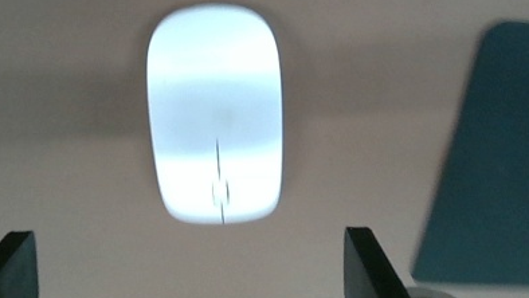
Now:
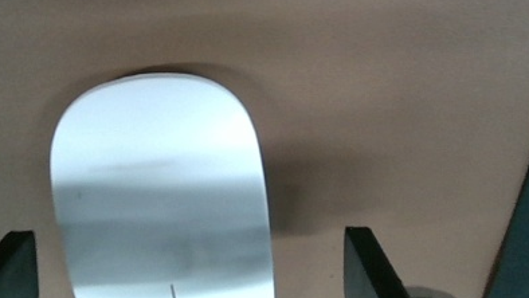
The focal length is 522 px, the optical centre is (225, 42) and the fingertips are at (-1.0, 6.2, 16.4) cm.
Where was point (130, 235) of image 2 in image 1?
[194, 109]
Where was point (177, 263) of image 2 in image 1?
[222, 128]
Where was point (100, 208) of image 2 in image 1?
[176, 89]
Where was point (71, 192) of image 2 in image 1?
[159, 79]
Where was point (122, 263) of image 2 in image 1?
[188, 128]
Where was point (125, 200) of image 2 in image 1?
[192, 86]
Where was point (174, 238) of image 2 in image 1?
[222, 109]
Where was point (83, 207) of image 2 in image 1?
[166, 88]
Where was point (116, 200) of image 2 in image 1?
[186, 85]
